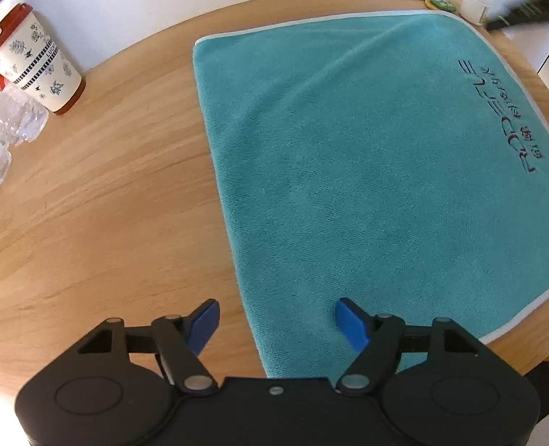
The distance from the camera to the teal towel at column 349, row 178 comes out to eighteen centimetres.
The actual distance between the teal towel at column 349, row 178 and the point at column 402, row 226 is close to five centimetres.
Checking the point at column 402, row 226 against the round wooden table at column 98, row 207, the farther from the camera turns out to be the round wooden table at column 98, row 207.
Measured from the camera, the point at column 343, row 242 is seventeen centimetres away.
